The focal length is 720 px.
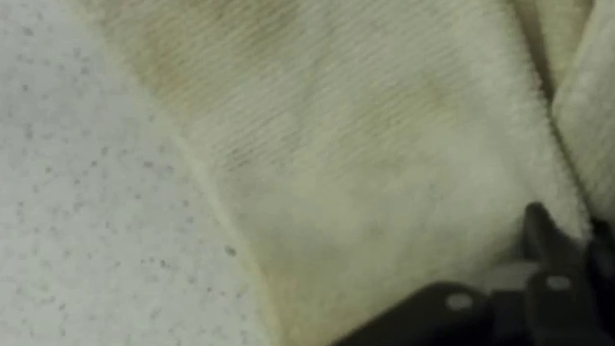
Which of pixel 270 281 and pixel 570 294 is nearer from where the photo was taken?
pixel 570 294

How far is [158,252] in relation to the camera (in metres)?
0.205

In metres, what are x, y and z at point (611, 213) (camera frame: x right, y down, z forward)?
(0.075, 0.010, 0.168)

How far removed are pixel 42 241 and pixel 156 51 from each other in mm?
65

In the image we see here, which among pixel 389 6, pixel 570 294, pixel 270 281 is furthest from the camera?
pixel 270 281

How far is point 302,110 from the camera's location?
0.183m

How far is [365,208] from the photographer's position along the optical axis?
0.606 ft

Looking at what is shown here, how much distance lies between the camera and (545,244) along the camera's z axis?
0.460 ft

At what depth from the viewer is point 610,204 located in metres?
0.167

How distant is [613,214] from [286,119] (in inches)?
3.36

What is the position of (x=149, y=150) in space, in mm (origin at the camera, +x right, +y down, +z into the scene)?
(-41, -6, 198)

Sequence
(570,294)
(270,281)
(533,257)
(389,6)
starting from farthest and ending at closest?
(270,281)
(389,6)
(533,257)
(570,294)

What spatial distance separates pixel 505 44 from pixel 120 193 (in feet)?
0.358

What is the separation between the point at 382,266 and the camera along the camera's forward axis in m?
0.185

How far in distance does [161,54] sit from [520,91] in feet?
0.293

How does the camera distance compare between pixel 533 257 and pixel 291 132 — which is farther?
pixel 291 132

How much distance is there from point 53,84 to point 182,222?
4.8cm

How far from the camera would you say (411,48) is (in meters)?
0.172

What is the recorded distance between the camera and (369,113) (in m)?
0.179

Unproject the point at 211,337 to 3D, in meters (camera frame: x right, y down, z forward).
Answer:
(-0.026, 0.046, 0.209)

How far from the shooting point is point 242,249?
198 millimetres

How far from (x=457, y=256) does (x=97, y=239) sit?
99mm
